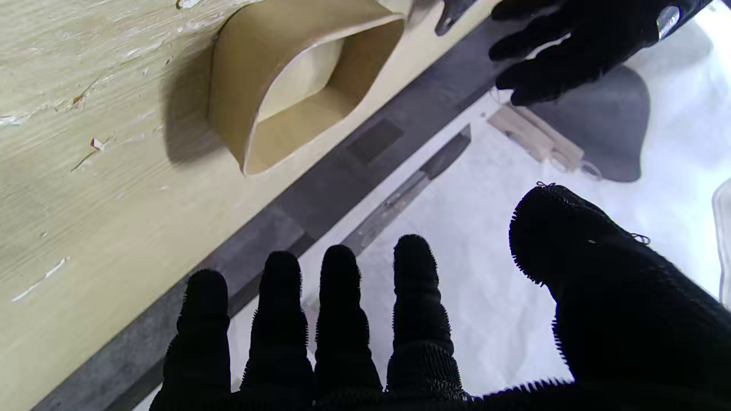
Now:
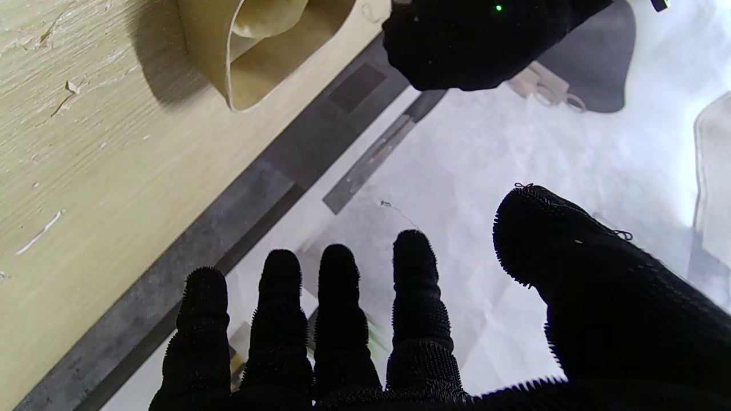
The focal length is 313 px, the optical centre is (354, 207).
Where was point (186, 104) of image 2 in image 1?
[208, 156]
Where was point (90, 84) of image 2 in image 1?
[116, 141]
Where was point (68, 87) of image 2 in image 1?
[94, 143]
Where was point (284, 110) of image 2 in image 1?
[302, 160]
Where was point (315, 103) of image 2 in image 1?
[333, 154]
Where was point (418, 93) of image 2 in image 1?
[434, 151]
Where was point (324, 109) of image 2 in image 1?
[341, 160]
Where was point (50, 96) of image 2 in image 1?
[74, 152]
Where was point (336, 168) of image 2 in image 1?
[348, 220]
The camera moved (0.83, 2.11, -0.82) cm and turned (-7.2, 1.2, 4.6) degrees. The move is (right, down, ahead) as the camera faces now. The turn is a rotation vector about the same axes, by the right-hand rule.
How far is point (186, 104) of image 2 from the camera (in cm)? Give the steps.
In image 1: (208, 156)
Lens distortion: small
Without the rotation = (208, 156) rotated by (7.2, -1.2, -4.6) degrees = (190, 127)
Shift in y = 127 - 104 = 23 px
Pixels from centre = 127 - 207 = -80 px
Depth = (focal length * move down - pixels from centre * move ahead) / shift = (313 * 2.11 - (-80) * (-0.82)) / 23 = (660.43 - 65.6) / 23 = 594.83 / 23 = 25.9 cm
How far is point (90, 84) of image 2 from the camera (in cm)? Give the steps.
In image 1: (116, 141)
Lens distortion: small
Without the rotation = (116, 141) rotated by (7.2, -1.2, -4.6) degrees = (91, 118)
Shift in y = 118 - 84 = 34 px
Pixels from centre = 118 - 207 = -89 px
Depth = (focal length * move down - pixels from centre * move ahead) / shift = (313 * 2.11 - (-89) * (-0.82)) / 34 = (660.43 - 72.98) / 34 = 587.45 / 34 = 17.3 cm
